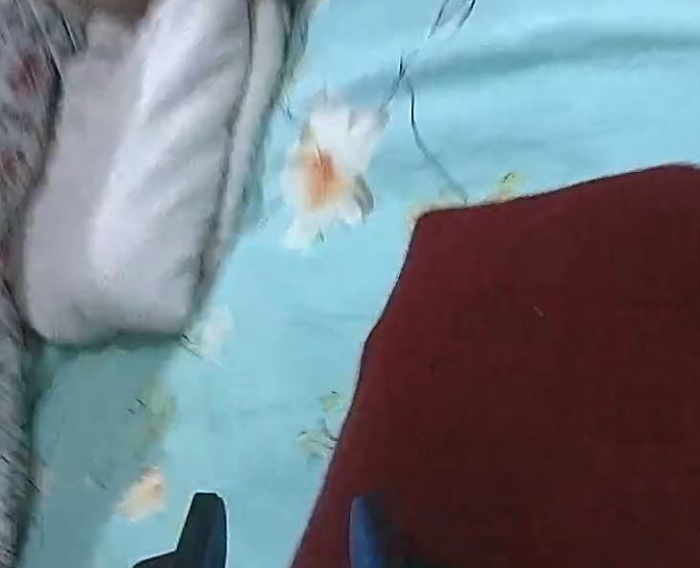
**Which is nearer to the camera, would you say: point x=155, y=53 or point x=287, y=334?**
point x=287, y=334

**What distance separates point x=416, y=335 from the camera? Give it in centimeters.**
18.1 cm

**Does the camera see point x=292, y=429 from a shorter distance than point x=383, y=464? Return a boolean.**
false

**Judging from the image, how far is point x=416, y=335 from point x=585, y=347? Give it in centimeters.**
5.4 cm

**I want to know how far point x=383, y=464 is from point x=292, y=429. Give it in centimeters.**
14.2 cm

